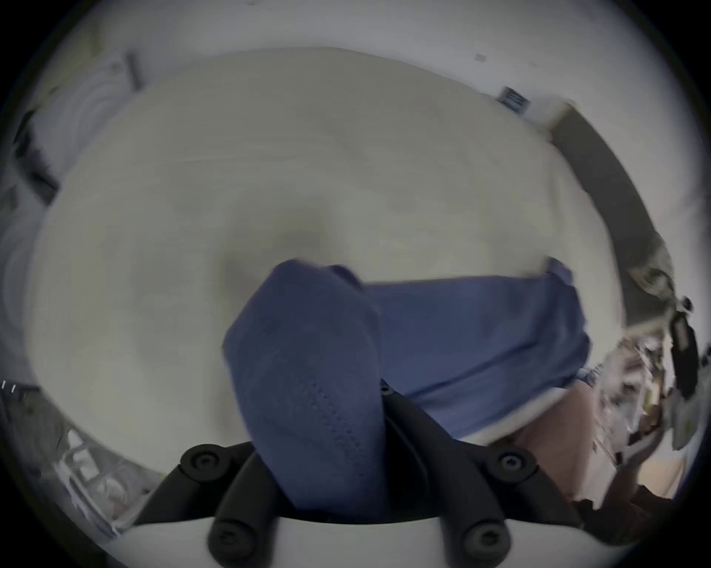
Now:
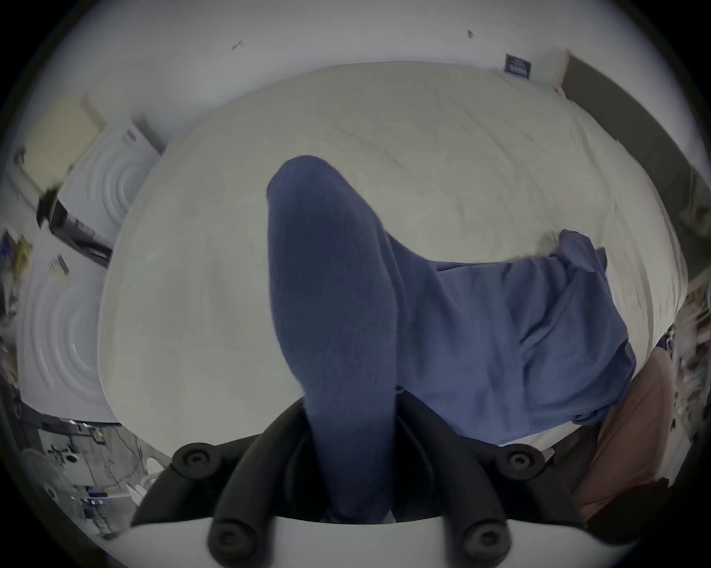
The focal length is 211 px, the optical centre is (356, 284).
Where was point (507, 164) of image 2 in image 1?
[444, 181]
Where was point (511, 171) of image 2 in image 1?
[446, 188]
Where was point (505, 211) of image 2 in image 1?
[424, 223]
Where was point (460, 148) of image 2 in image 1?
[400, 153]
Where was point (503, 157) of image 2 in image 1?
[442, 173]
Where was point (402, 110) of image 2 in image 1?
[360, 102]
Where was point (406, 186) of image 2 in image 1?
[328, 174]
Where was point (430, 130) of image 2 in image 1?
[378, 128]
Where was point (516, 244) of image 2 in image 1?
[426, 258]
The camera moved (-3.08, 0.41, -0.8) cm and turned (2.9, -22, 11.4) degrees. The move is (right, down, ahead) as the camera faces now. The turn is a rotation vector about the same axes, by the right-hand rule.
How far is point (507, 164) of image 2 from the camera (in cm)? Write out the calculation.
In image 1: (444, 181)
Lens distortion: too large to triangulate
Depth by eye ≈ 22.4 cm
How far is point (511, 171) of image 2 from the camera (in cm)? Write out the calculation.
In image 1: (446, 188)
Lens distortion: too large to triangulate
Depth by eye ≈ 22.0 cm
